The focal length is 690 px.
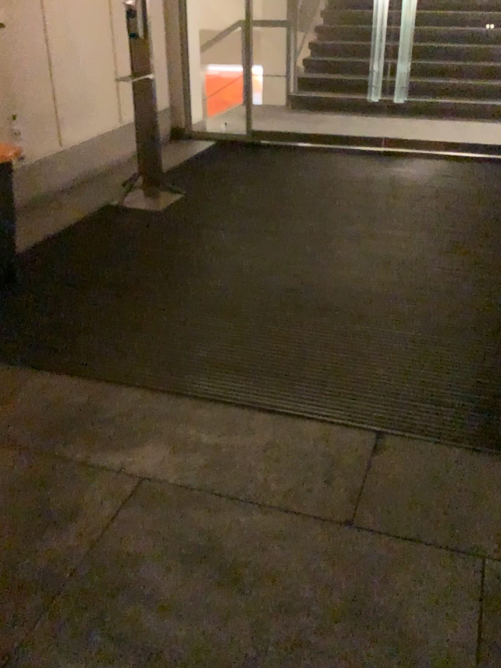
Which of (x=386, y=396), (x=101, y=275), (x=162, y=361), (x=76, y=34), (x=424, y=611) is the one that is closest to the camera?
(x=424, y=611)

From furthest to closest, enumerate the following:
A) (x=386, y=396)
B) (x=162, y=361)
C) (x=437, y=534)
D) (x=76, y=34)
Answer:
(x=76, y=34)
(x=162, y=361)
(x=386, y=396)
(x=437, y=534)

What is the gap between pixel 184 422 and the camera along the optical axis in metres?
2.47

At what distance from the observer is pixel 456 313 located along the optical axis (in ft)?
10.6

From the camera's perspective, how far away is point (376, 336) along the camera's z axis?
3.05m

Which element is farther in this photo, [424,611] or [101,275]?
[101,275]

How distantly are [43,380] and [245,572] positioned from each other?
4.19 feet

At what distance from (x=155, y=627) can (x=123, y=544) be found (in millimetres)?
300

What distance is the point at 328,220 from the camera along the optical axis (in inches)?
175

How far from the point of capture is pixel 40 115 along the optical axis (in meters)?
4.72

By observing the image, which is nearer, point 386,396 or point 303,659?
point 303,659

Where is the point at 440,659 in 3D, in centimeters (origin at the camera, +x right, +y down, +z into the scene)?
(44, 76, 161)

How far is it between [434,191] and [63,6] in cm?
293

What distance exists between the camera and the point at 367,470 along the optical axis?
2.22m

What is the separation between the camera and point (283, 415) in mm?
2499

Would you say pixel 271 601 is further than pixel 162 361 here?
No

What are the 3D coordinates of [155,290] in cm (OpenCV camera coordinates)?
(-48, -22, 350)

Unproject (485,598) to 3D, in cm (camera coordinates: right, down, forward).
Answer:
(60, 68, 177)

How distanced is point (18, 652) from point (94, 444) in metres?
0.81

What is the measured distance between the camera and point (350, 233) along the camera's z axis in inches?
166

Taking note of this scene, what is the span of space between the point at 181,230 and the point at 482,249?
5.94 feet

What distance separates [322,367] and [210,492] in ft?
2.85

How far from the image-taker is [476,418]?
247 cm
